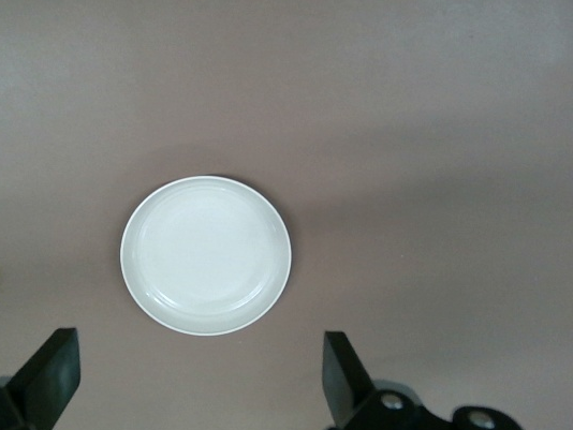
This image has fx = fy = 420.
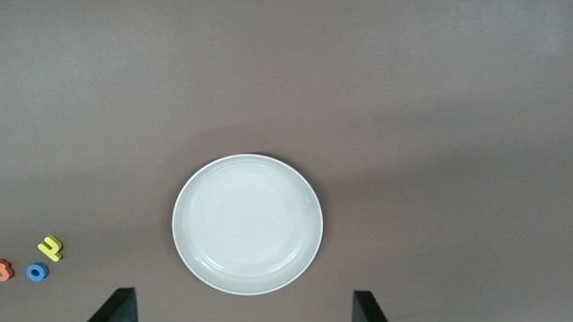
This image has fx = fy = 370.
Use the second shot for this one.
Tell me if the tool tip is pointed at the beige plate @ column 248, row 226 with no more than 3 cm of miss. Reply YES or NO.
NO
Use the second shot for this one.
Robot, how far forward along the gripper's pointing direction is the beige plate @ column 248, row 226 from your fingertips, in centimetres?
33.5 cm
